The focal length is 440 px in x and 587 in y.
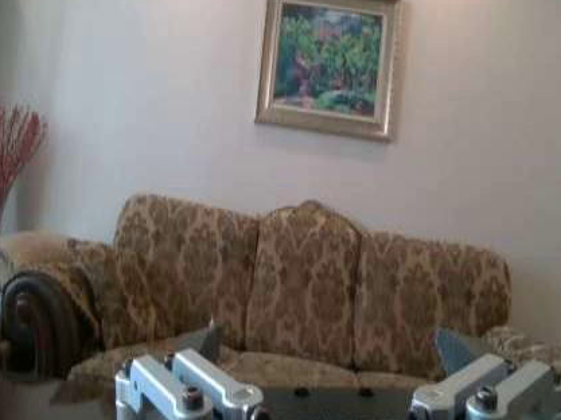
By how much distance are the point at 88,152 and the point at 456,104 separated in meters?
2.21

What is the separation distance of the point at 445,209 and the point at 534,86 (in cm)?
74.4

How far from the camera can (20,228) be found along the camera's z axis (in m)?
2.71

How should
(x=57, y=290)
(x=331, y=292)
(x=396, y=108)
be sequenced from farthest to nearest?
1. (x=396, y=108)
2. (x=331, y=292)
3. (x=57, y=290)

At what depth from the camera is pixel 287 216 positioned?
91.34 inches

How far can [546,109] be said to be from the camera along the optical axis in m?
2.42

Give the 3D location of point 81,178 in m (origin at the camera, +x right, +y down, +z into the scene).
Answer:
(-1.203, -0.146, 2.697)

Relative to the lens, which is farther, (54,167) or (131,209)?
(54,167)

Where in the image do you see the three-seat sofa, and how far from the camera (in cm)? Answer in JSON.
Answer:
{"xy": [297, 287], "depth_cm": 220.2}

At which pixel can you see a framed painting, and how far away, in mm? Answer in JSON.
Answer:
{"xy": [327, 61], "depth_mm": 2561}

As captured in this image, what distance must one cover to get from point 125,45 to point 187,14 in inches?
16.09

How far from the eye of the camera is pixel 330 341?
213.4cm

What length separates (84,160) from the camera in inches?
106.42

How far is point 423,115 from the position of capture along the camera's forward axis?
2502 millimetres

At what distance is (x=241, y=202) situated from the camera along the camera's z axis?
2.58 m

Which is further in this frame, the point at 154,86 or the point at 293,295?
the point at 154,86

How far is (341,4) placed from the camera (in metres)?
2.56

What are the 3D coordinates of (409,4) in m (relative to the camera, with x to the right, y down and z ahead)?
(0.766, -0.914, 2.537)

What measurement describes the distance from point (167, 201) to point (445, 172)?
155.8cm
